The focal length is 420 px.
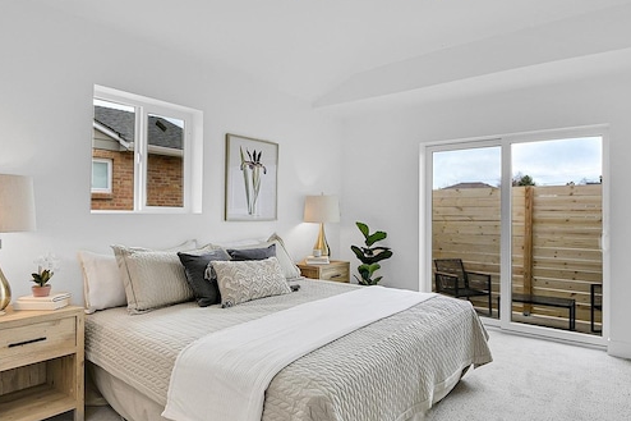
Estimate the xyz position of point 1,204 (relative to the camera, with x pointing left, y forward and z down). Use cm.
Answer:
(155, 214, -3)

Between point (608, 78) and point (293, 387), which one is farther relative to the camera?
point (608, 78)

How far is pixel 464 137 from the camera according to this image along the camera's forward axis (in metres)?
4.33

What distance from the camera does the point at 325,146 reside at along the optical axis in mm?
4971

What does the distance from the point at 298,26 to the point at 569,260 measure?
3.23 meters

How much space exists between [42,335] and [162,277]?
70cm

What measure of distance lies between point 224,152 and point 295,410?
8.83ft

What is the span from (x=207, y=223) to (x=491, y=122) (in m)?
2.90

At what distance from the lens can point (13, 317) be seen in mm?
2186

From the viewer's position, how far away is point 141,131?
3.34 meters

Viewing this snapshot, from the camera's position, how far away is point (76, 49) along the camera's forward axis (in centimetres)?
283

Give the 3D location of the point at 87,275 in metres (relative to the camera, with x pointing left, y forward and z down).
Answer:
(1.41, 2.67, 0.41)

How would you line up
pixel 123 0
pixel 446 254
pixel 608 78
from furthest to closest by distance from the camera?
pixel 446 254, pixel 608 78, pixel 123 0

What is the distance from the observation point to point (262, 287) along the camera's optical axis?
2.90 meters

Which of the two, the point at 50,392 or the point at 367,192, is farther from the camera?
the point at 367,192

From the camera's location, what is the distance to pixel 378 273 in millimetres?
4954

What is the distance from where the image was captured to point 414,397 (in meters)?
2.09

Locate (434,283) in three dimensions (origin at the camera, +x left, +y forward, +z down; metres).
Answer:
(-1.35, 4.69, 0.82)

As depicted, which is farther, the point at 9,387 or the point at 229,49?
the point at 229,49

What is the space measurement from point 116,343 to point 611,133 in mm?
4043

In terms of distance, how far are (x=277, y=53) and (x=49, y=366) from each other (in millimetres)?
2929

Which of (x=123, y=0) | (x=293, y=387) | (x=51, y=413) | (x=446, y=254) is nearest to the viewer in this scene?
(x=293, y=387)

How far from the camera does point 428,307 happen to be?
267 centimetres
